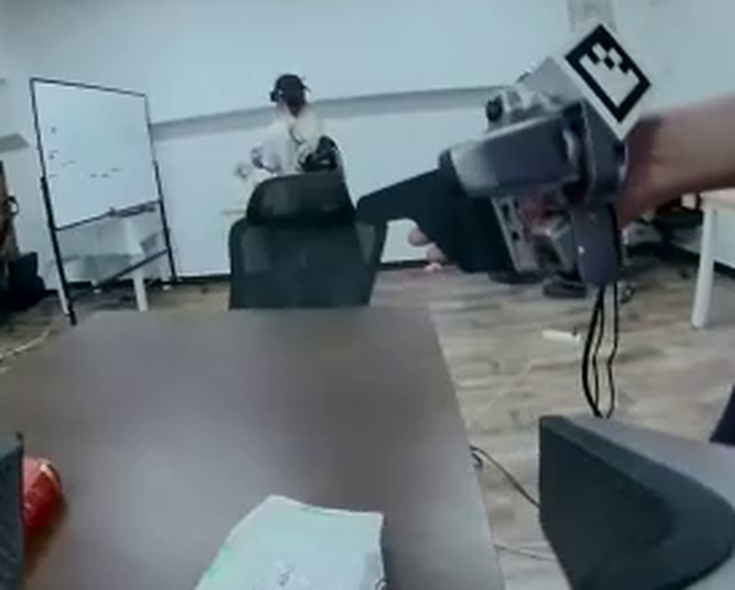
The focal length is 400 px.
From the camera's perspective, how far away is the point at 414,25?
277.7 centimetres

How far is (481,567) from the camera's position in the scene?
32.9 cm

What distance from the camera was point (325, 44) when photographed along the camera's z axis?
9.113 feet

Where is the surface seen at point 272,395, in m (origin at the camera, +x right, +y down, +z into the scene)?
(-0.137, 0.152, 0.587)

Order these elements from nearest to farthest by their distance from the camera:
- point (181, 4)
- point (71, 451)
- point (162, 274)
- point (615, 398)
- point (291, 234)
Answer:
point (71, 451) → point (291, 234) → point (615, 398) → point (181, 4) → point (162, 274)

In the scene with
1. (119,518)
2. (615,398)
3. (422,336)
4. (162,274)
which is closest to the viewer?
(119,518)

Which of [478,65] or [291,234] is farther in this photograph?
[478,65]

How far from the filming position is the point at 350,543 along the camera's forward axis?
0.317m

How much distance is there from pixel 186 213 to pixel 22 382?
2.964 metres

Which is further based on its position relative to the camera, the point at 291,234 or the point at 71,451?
the point at 291,234

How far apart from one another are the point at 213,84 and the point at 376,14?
1428 millimetres

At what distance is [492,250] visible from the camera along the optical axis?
28.4 cm

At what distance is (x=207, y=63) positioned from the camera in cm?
273.6

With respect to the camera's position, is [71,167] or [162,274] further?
[162,274]

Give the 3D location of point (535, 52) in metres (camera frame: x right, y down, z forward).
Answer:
(1.439, -1.914, 2.921)

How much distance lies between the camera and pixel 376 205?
11.24 inches

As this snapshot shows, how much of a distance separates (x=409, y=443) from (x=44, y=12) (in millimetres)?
4346

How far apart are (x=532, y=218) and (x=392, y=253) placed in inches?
130.75

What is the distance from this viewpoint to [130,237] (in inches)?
105.53

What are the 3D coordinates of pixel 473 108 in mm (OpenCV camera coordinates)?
(906, -1491, 3112)

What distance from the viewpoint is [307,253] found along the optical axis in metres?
1.293

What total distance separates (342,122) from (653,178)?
10.270 feet

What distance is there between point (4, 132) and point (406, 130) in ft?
12.091
